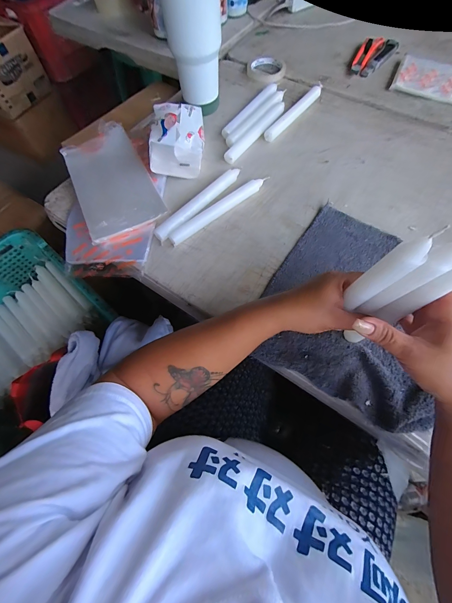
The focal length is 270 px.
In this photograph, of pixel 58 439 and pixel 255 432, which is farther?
pixel 255 432

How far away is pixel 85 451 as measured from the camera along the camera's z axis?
8.46 inches

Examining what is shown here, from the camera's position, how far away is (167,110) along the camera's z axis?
485mm

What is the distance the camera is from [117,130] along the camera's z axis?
53.5cm

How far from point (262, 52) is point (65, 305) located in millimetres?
832

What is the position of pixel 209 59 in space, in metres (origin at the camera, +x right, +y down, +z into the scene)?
(-0.031, -0.461, 0.521)

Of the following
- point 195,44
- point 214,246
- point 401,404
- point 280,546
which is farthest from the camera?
point 195,44

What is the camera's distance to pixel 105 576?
14.7cm

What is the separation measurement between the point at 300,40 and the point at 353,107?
281 millimetres

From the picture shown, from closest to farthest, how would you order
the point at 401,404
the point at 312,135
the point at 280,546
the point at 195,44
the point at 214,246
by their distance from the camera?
the point at 280,546 < the point at 401,404 < the point at 214,246 < the point at 195,44 < the point at 312,135

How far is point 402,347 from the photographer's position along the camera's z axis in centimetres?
23.8

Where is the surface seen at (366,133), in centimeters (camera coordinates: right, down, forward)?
(28.5, -34.0, 55.6)

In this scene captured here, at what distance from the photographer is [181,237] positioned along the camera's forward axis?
447 millimetres

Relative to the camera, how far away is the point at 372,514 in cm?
39.0

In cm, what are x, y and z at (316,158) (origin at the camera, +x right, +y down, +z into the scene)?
(17.5, -27.7, 53.0)

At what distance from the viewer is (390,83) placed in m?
0.617

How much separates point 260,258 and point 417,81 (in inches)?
22.90

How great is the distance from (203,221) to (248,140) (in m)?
0.219

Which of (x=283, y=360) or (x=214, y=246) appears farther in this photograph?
(x=214, y=246)

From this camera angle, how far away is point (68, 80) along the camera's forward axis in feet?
4.764

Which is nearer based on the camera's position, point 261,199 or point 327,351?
point 327,351

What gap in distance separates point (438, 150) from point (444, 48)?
0.380m

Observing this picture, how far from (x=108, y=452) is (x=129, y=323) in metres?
0.362
